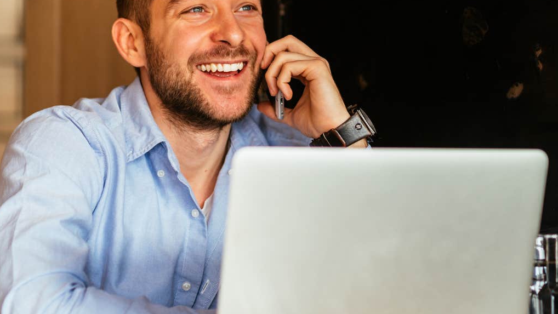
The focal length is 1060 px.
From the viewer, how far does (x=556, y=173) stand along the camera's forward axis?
5.74ft

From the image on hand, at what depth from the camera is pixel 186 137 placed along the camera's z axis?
6.56ft

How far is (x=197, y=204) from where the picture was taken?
191 cm

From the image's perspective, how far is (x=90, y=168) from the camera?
1.73 metres

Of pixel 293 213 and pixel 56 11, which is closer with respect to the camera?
pixel 293 213

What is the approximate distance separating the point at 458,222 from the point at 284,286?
0.21 meters

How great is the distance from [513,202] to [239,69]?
0.88 metres

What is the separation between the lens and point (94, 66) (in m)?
2.80

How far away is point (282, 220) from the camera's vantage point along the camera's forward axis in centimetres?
107

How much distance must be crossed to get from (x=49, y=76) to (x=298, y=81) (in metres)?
1.05

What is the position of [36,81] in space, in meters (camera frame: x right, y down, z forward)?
(-0.72, -0.22, 3.09)

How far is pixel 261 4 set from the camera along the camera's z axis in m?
2.15

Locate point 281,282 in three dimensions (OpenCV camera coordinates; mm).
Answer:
(2, 128, 1091)

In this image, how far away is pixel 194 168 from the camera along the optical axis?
6.62 feet

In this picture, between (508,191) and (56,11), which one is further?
(56,11)

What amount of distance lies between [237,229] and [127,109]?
939mm

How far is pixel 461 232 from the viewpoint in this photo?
1174mm

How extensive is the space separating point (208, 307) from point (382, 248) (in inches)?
32.6

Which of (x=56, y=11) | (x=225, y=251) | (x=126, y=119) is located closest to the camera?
(x=225, y=251)

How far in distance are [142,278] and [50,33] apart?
1.35m

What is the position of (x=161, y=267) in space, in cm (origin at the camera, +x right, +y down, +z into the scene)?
(-21, 19, 187)

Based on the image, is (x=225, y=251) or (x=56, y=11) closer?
(x=225, y=251)

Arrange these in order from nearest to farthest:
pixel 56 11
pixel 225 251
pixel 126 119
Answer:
pixel 225 251 → pixel 126 119 → pixel 56 11
